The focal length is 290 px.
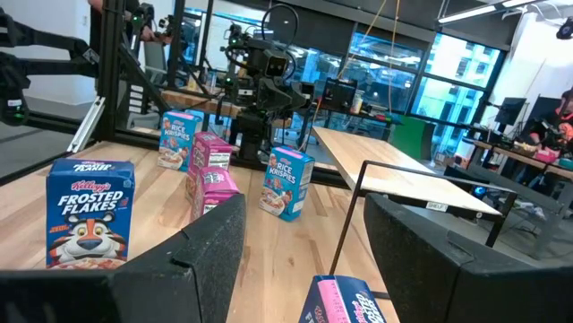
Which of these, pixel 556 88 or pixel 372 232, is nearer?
pixel 372 232

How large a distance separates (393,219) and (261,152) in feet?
2.22

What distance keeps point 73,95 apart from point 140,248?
366.6cm

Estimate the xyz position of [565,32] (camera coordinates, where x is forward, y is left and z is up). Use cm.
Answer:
(354.7, -347.0, 154.5)

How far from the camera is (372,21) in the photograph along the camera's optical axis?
12.401 feet

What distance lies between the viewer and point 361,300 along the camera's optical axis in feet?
0.64

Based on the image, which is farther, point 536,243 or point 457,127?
point 457,127

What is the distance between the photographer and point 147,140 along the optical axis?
2.405 ft

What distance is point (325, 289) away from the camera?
19.8cm

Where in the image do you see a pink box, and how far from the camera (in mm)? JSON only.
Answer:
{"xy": [218, 182], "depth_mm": 341}

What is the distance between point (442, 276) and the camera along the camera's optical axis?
63 millimetres

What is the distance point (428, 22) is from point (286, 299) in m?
4.83

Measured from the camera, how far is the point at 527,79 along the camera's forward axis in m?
3.93

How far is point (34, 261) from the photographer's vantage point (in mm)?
337

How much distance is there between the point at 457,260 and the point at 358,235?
0.46 m

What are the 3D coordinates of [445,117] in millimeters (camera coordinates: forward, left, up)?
(4394, -2460, 630)

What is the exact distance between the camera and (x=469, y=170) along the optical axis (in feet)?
11.15

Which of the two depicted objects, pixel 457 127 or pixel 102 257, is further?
pixel 457 127
